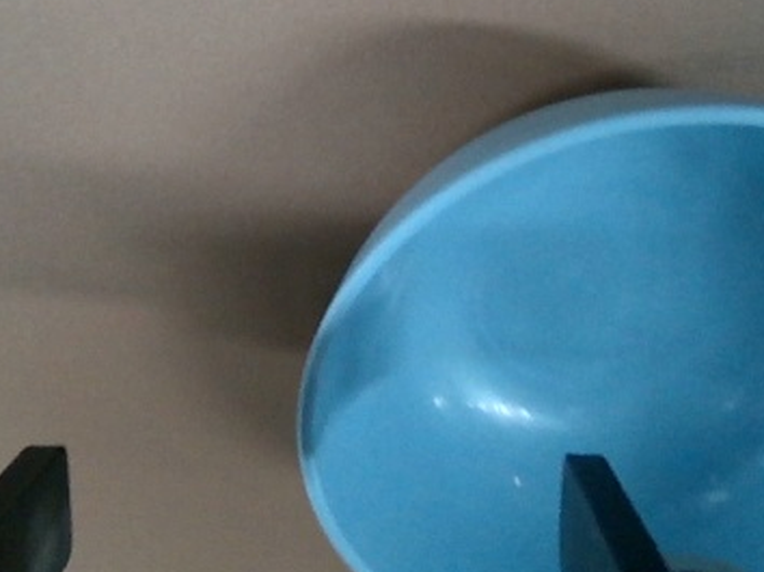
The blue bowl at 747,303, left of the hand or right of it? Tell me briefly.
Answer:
Right.
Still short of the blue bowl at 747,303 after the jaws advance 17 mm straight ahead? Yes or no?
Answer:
yes
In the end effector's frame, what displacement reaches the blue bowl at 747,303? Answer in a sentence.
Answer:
Shift 100 mm to the right, 30 mm up and 37 mm forward.
